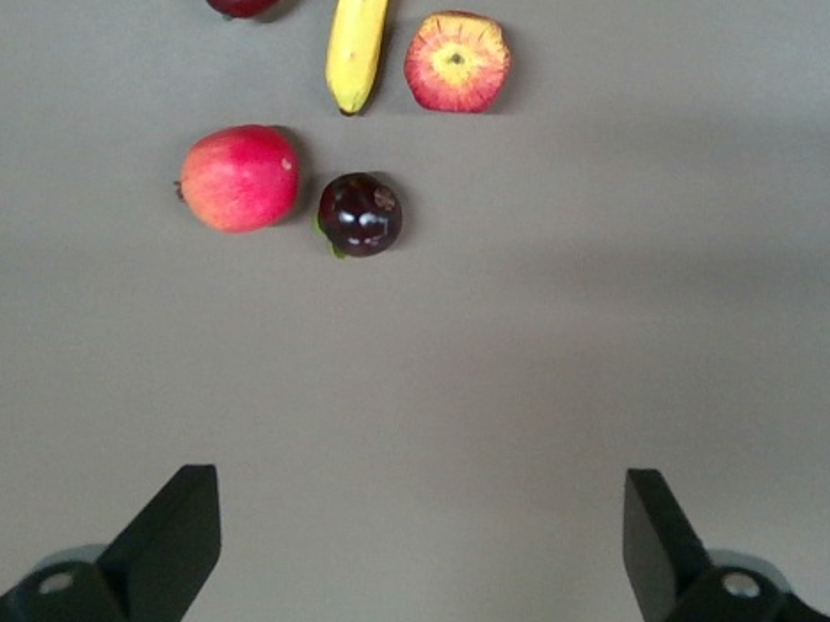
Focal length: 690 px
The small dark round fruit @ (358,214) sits 0.328 metres from the gripper's fingertips.
